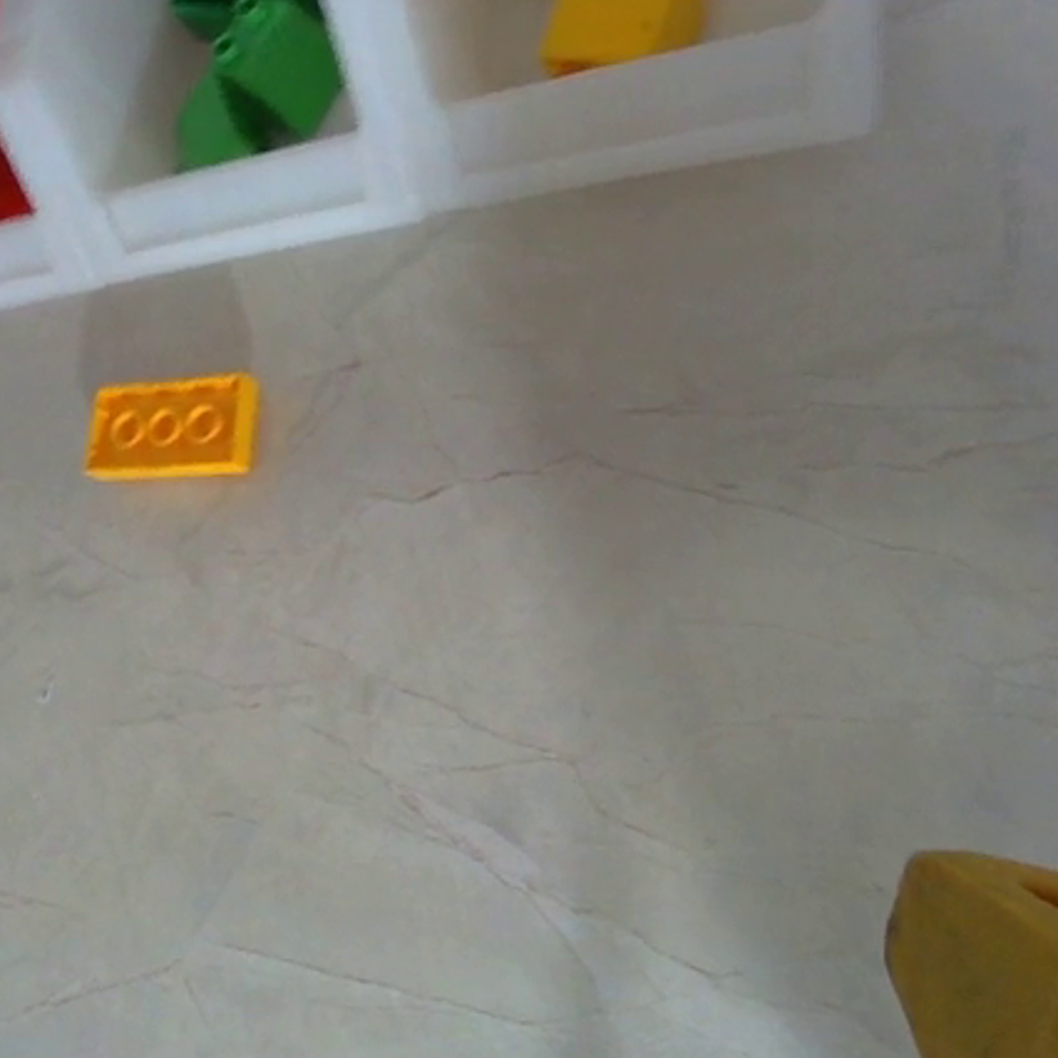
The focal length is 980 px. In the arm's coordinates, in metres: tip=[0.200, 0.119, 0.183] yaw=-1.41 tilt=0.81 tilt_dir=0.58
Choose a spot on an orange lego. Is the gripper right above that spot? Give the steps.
Orange lego: at (172, 428)
Spot straight below the gripper: (673, 842)
Gap right in the picture ≈ -0.155 m
Gap up in the picture ≈ 0.137 m
Picture right, in the arm's axes = (cos(yaw), sin(yaw)) = (cos(-1.41), sin(-1.41)) = (0.160, -0.987)
Picture up, in the arm's axes = (-sin(yaw), cos(yaw)) = (0.987, 0.160)
Move = gap right × picture right + gap up × picture up = -0.155 × (0.160, -0.987) + 0.137 × (0.987, 0.160) = (0.110, 0.175) m
Goal = tip + move = (0.200, 0.119) + (0.110, 0.175) = (0.310, 0.294) m
Length of the move = √(0.110² + 0.175²) = 0.207 m
Lined up (within 0.02 m)? 0.207 ≥ 0.02, so no
